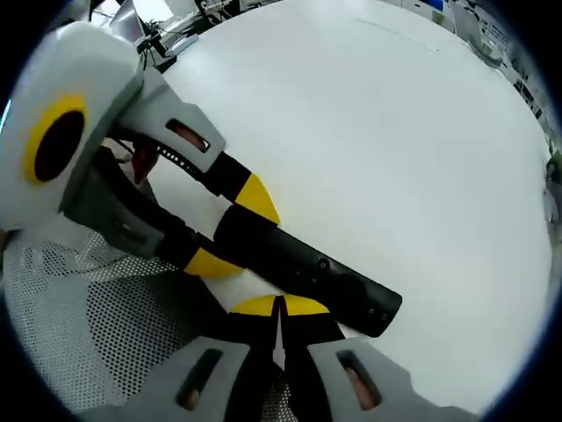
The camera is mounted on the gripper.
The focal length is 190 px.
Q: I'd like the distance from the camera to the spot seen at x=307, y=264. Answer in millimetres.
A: about 120mm
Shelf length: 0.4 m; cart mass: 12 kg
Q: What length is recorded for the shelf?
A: The shelf's length is recorded as 0.4 m.
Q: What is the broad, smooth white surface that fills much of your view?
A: A tabletop
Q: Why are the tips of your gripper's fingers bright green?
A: They're yellow, not green.
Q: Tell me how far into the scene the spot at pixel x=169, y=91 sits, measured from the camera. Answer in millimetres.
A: about 62mm
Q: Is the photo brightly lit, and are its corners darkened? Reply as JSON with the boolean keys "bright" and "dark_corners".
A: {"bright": true, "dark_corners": true}
